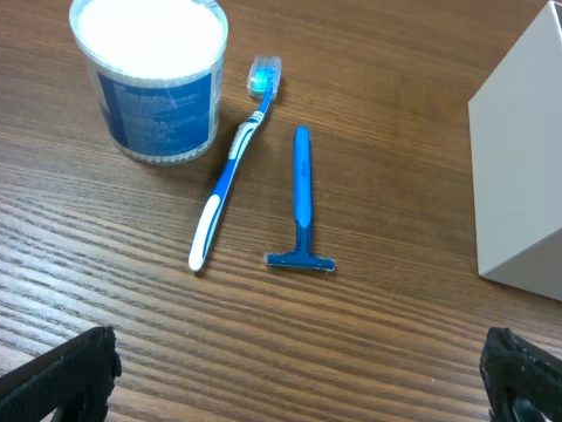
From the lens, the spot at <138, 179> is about 0.249 metres away.
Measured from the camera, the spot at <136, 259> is 0.222 metres away.
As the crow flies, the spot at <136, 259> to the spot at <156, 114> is 0.083 metres.
